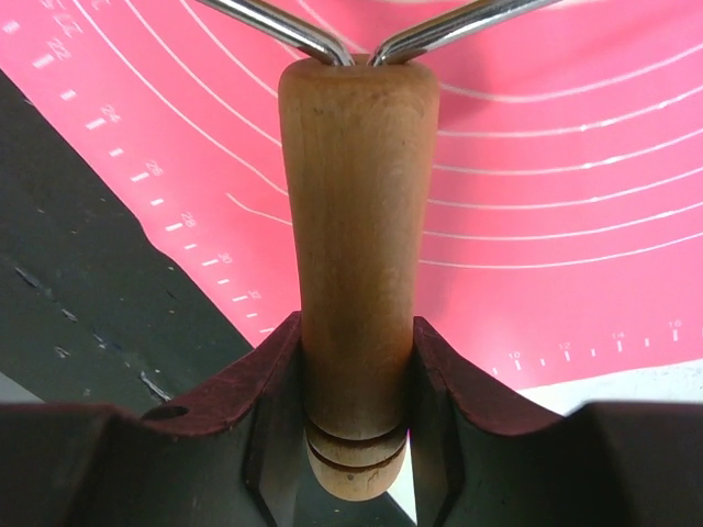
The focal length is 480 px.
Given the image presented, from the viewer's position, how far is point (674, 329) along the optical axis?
0.170 metres

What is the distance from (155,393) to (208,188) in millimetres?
130

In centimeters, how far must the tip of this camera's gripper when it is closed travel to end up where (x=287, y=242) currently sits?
3.7

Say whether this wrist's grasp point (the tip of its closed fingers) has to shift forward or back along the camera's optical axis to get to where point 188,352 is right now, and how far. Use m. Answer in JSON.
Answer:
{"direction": "forward", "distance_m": 0.062}

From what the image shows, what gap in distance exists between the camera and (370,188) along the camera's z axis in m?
0.091

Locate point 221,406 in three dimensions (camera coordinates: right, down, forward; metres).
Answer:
(-0.020, 0.022, 0.074)

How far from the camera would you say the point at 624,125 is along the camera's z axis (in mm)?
122

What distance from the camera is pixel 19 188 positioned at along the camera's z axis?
16.0 cm

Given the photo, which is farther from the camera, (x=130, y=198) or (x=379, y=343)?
(x=130, y=198)

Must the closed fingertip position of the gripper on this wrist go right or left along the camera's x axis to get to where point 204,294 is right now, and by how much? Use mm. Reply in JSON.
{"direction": "left", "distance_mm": 58}

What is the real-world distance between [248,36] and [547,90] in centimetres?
7.6

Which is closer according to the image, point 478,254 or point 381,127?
point 381,127

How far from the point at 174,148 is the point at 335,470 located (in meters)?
0.104

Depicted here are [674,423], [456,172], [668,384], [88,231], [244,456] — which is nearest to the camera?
[674,423]

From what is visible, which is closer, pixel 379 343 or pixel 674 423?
pixel 674 423

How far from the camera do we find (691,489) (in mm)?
29

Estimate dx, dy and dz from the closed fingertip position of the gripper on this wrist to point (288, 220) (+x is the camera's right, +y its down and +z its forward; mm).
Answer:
(-22, -32, 6)

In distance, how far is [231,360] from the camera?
8.37 inches

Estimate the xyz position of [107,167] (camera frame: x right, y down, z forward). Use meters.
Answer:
(-0.076, -0.030, 0.150)

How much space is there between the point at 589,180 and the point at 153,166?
0.427 ft

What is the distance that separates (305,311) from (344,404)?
0.085ft

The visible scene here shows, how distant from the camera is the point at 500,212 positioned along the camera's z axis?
0.476ft

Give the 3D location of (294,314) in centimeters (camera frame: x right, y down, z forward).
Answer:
(-1.6, 1.5, 13.7)

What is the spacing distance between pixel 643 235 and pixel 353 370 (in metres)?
0.101

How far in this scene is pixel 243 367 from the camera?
97 millimetres

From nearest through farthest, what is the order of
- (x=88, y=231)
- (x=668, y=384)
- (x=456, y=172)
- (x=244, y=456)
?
(x=244, y=456)
(x=456, y=172)
(x=88, y=231)
(x=668, y=384)

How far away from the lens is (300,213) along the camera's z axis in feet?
0.328
